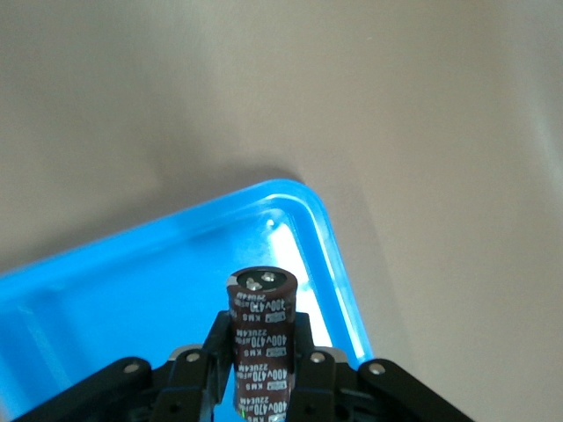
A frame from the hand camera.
- Along the viewing direction, how far away is the blue tray seen at (327,242)? (in cm)
= 25.2
- Depth to the spot at pixel (266,236), please. (in cm)
= 27.4
- Tell me the distance from the viewpoint to the dark brown capacitor seen at (262,334). (in cm)
= 13.3
- The blue tray seen at (327,242) and the dark brown capacitor seen at (262,334): distance? (in cm)
= 12.8
- Please tell me the depth of the spot at pixel (35,137) as seen from the camera. (in cm)
= 23.8
- Need to know if the spot at pixel (198,391) is further from the camera than the spot at pixel (405,87). (yes/no)
= No.
